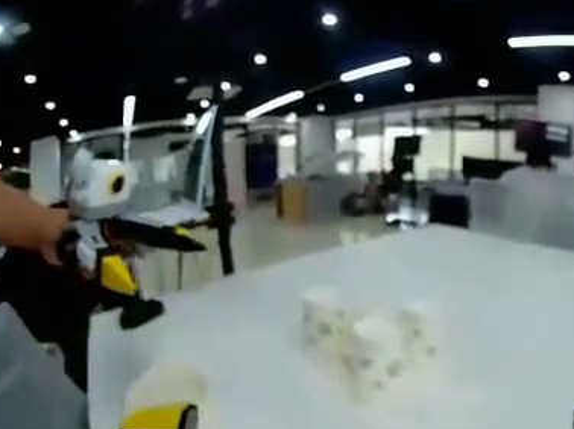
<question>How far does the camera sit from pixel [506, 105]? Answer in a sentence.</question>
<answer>Pixel [506, 105] appears at a camera distance of 433.5 cm.</answer>
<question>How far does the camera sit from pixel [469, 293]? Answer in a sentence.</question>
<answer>Pixel [469, 293] appears at a camera distance of 52.1 cm.</answer>
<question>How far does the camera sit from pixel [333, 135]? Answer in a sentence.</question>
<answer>Pixel [333, 135] appears at a camera distance of 587.4 cm.</answer>
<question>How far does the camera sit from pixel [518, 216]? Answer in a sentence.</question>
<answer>Pixel [518, 216] appears at a camera distance of 90.5 cm.</answer>
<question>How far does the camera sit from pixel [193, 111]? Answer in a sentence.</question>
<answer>Pixel [193, 111] appears at a camera distance of 621.0 cm.</answer>
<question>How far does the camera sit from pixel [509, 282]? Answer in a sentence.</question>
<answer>Pixel [509, 282] appears at a camera distance of 54.5 cm.</answer>
